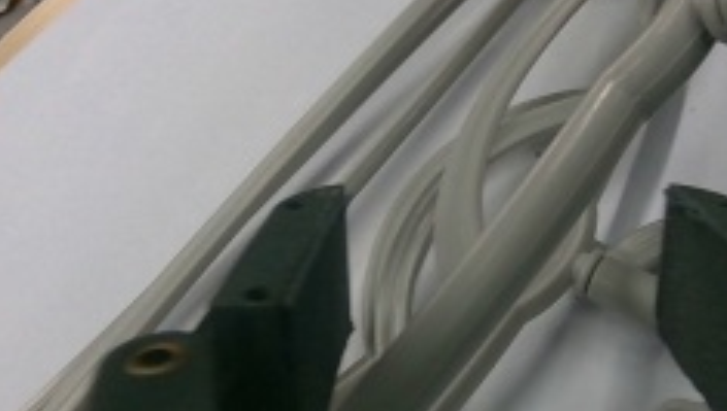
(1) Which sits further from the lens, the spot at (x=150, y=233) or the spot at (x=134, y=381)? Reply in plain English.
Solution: When the spot at (x=134, y=381) and the spot at (x=150, y=233) are compared by camera distance, the farther is the spot at (x=150, y=233).
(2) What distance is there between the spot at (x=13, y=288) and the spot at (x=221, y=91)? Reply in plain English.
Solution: A string stretched from the spot at (x=13, y=288) to the spot at (x=221, y=91) would measure 12.3 centimetres.
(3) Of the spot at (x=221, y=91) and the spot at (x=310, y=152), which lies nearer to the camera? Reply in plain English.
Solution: Looking at the spot at (x=221, y=91) and the spot at (x=310, y=152), what sits nearer the lens is the spot at (x=310, y=152).
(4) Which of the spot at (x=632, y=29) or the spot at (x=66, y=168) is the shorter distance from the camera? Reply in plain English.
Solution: Of the spot at (x=66, y=168) and the spot at (x=632, y=29), the one nearer the lens is the spot at (x=632, y=29).
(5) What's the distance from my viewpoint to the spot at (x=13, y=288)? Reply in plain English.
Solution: The scene depth at the spot at (x=13, y=288) is 29.8 centimetres.
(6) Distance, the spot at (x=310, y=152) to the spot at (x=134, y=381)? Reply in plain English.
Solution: The 3D distance between the spot at (x=310, y=152) and the spot at (x=134, y=381) comes to 20.4 centimetres.
